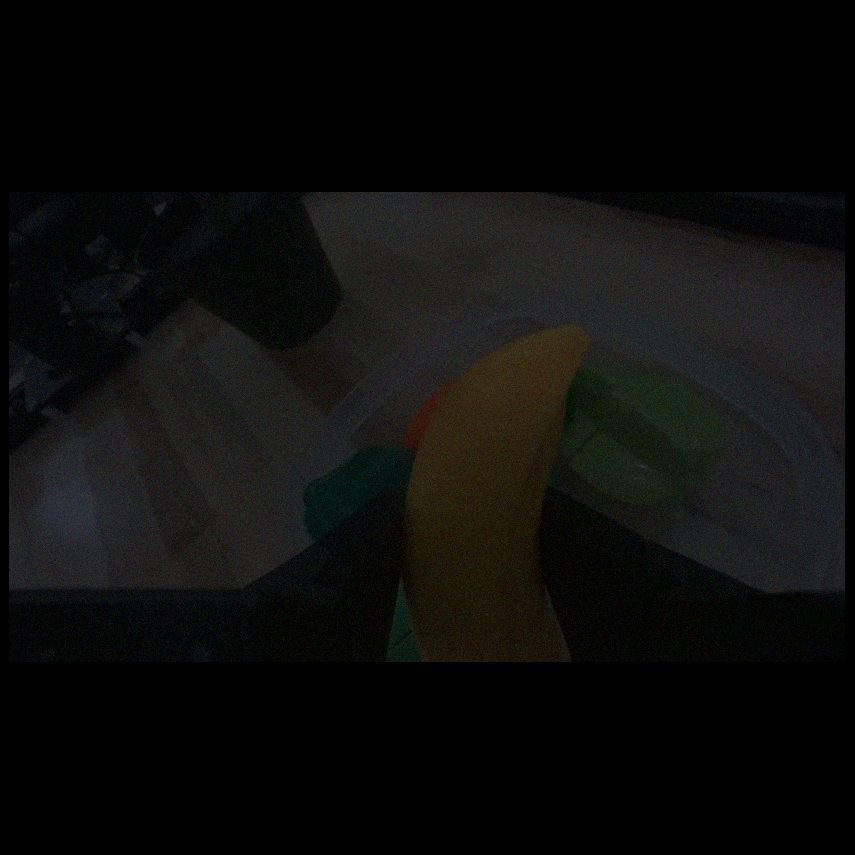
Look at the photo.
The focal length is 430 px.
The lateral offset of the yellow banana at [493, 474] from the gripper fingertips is 0.1 inches right.
